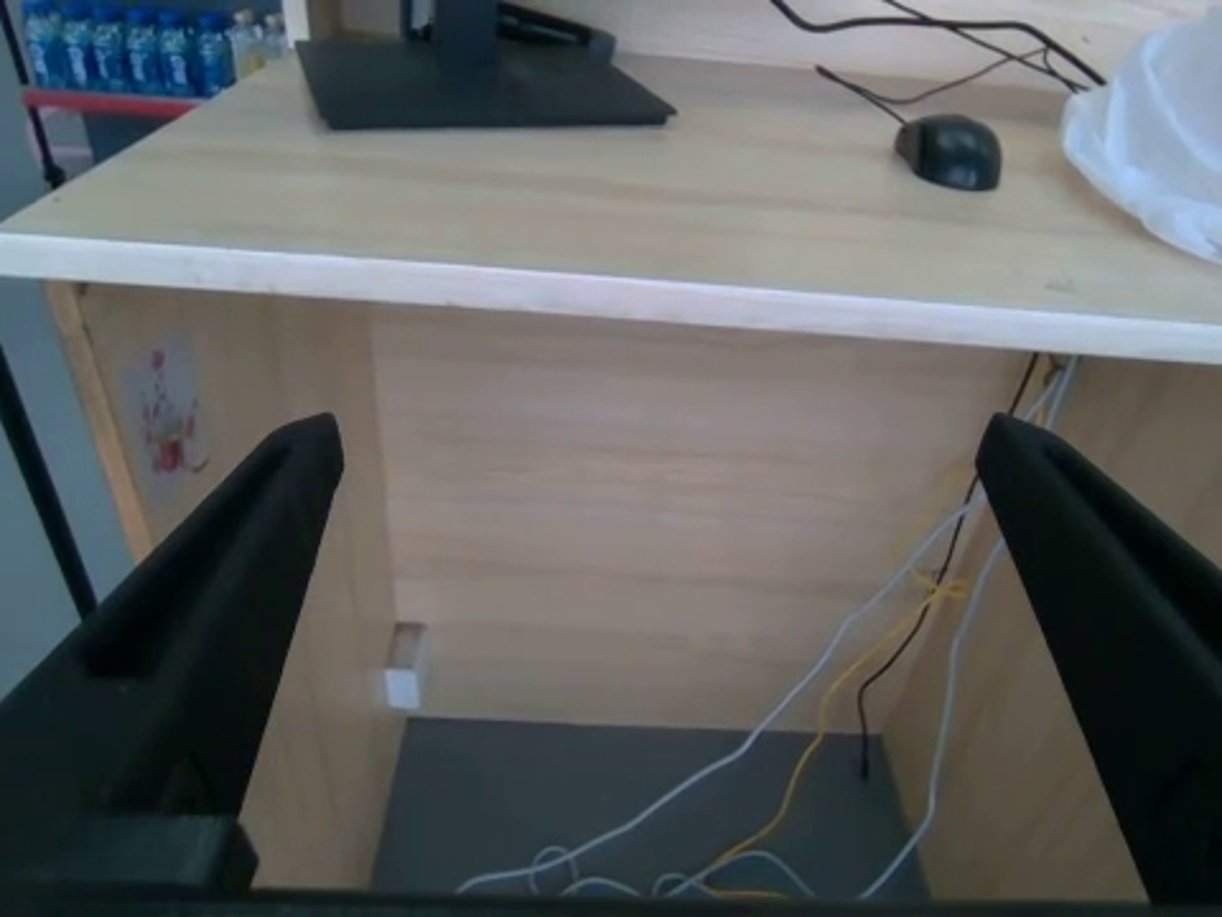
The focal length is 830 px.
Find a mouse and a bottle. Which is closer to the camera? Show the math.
Mouse: at (948, 143), depth ≈ 49.8 cm
Bottle: at (179, 85), depth ≈ 170.8 cm
Depths: 49.8 < 170.8
Closer to the camera: mouse
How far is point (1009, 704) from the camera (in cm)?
96.4
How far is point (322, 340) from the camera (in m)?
0.71
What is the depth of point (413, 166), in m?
0.43
